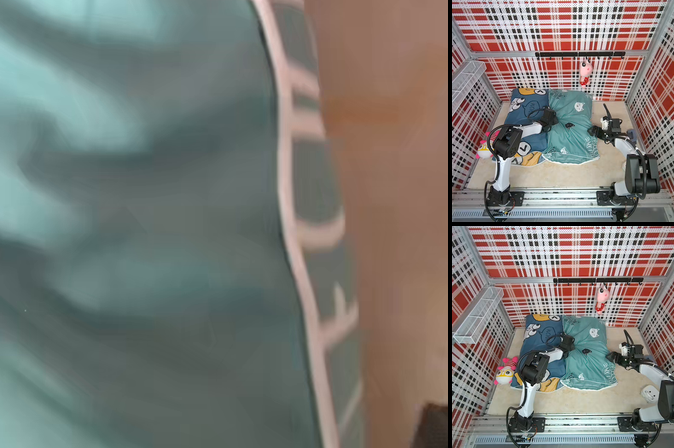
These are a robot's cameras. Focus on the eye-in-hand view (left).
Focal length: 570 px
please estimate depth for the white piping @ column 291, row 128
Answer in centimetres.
Around 11.7 centimetres
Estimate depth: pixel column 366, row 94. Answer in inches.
Around 7.1 inches
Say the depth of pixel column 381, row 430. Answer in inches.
Around 7.2 inches
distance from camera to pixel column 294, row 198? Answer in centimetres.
Around 11.6 centimetres
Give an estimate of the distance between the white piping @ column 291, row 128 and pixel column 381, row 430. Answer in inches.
Around 4.0 inches
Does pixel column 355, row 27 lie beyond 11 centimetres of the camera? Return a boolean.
True
